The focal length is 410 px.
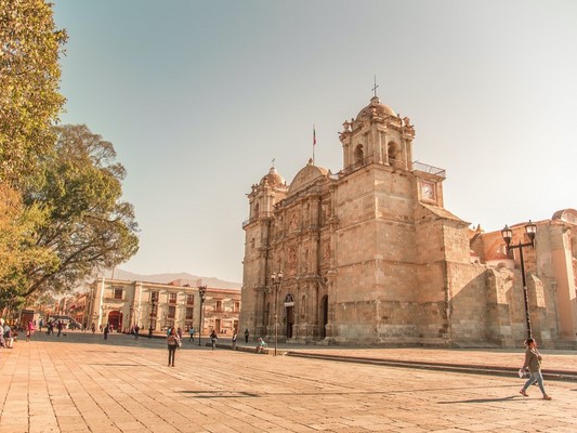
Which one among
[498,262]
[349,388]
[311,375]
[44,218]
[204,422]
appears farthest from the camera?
[498,262]

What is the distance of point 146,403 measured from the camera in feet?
23.5

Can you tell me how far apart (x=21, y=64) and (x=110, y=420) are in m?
8.90

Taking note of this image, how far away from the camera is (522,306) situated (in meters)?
29.7

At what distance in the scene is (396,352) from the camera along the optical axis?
2049 centimetres

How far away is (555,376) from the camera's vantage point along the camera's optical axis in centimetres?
1158

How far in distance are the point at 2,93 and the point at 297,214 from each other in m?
28.0

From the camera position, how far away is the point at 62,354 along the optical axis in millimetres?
17426

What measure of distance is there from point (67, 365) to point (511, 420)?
500 inches

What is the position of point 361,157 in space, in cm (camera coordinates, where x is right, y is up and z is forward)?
(533, 434, 3047)

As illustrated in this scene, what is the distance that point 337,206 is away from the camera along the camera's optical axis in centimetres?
3026

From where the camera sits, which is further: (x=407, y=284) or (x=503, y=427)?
(x=407, y=284)

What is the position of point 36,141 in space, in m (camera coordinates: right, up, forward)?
(-7.82, 2.33, 12.70)

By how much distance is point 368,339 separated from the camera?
2504 centimetres

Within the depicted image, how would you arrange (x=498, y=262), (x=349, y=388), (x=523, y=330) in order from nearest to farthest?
(x=349, y=388) < (x=523, y=330) < (x=498, y=262)

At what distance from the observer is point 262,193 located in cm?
4209

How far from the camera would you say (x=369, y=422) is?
6.03 meters

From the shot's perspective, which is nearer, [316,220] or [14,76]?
[14,76]

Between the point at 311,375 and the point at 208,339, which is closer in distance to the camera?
the point at 311,375

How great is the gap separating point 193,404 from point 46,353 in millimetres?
14052

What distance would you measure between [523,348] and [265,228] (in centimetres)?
2359

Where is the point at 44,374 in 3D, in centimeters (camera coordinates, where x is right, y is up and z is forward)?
(-653, -422, 1099)

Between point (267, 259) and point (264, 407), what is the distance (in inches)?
1295
